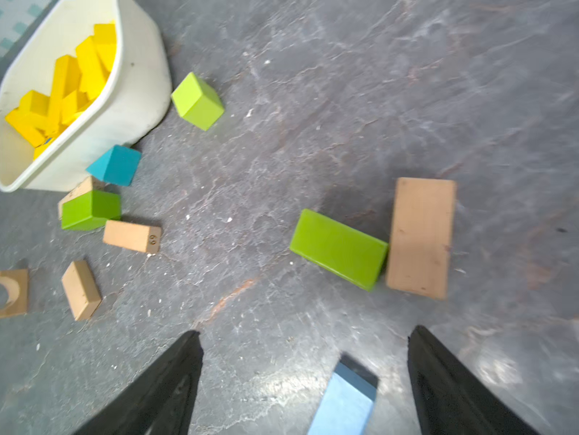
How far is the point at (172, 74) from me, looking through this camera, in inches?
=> 11.2
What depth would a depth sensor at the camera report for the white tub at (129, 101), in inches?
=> 9.4
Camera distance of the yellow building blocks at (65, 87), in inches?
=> 12.0
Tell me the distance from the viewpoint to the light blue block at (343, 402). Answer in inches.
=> 6.2
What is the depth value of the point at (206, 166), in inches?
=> 9.7
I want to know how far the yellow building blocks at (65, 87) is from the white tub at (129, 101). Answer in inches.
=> 5.6
